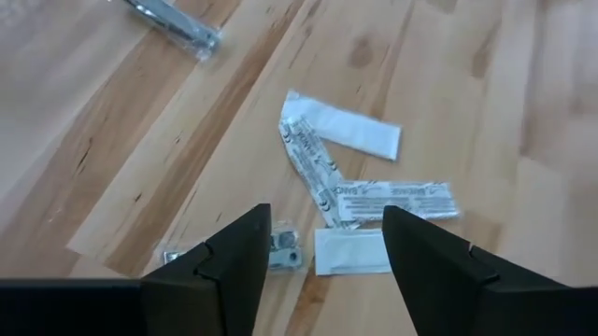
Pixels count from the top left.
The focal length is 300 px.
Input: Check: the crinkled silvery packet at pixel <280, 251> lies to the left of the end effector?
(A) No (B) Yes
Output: (B)
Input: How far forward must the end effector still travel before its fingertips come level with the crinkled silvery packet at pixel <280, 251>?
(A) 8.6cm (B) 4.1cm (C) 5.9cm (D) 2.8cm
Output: (C)
